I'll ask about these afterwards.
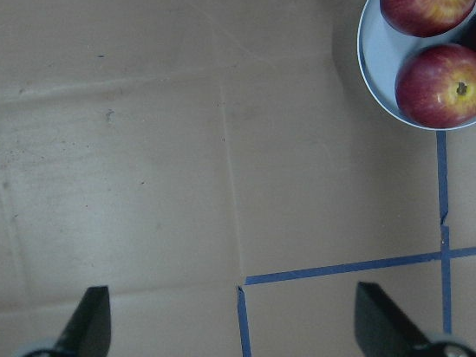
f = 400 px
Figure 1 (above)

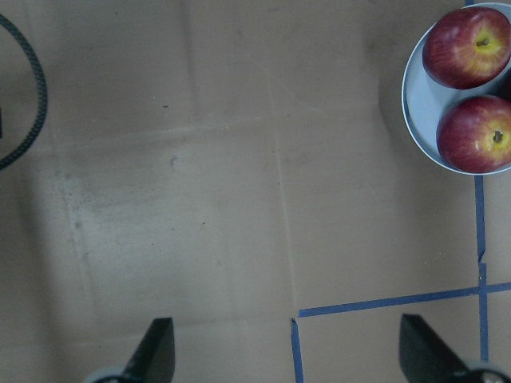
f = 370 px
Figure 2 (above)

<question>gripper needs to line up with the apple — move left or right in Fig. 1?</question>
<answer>Right.</answer>
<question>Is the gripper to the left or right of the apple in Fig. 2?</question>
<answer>Left.</answer>
